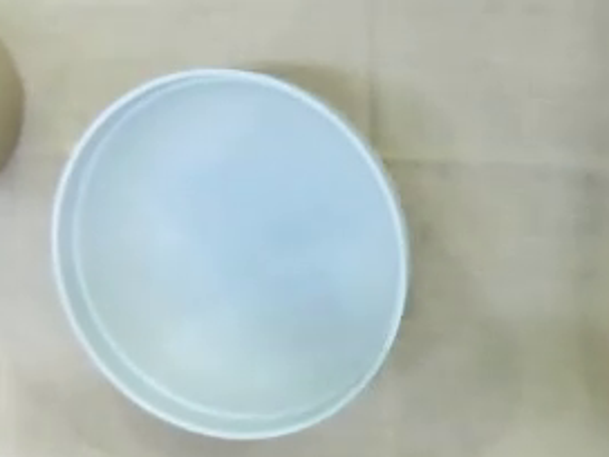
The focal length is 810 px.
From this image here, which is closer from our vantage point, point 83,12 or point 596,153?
point 596,153

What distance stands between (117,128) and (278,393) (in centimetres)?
10.0

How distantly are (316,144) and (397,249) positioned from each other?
0.191ft

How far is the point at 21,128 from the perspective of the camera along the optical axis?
31.0 cm

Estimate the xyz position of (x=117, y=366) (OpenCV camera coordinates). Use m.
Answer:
(-0.062, 0.044, 0.261)

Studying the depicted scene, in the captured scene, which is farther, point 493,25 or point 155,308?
point 155,308

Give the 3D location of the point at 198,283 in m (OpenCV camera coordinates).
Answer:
(-0.037, 0.019, 0.282)

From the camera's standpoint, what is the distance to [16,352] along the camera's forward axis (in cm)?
32.6

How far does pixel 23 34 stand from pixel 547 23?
19.5 cm

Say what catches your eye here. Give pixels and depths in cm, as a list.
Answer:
- bowl (233, 254): 28.2 cm

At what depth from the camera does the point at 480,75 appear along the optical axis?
0.846 ft

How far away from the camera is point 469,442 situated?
276mm

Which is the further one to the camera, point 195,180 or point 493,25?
point 195,180

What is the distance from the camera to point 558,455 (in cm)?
26.4

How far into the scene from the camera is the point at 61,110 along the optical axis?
0.303 m

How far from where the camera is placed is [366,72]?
0.878ft

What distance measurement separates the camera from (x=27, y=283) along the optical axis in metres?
0.321
